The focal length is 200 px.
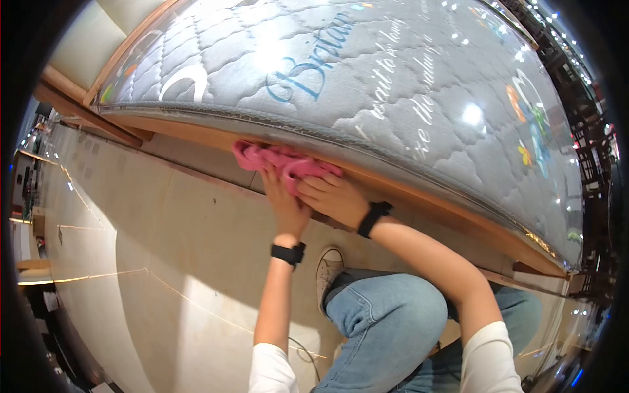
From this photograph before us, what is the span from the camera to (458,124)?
0.820ft

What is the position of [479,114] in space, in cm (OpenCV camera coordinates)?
(30.0, -18.2, 25.5)

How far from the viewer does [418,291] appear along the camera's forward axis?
0.227m

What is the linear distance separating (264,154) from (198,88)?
0.181 m

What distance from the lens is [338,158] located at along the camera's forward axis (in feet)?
0.913

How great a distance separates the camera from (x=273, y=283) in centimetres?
34.5

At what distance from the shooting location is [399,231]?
0.943ft

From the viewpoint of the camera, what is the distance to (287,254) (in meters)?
0.358

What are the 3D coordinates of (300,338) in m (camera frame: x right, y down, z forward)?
(-0.072, 0.470, 0.635)

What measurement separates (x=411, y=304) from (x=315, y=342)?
577 mm

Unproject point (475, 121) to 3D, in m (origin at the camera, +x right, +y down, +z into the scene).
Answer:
(0.276, -0.158, 0.252)

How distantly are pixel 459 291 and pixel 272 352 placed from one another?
0.307 metres

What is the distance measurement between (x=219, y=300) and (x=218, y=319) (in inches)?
4.01

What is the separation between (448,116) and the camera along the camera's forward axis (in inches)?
9.83

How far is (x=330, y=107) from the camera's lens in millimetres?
246

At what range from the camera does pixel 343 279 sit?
1.714 ft
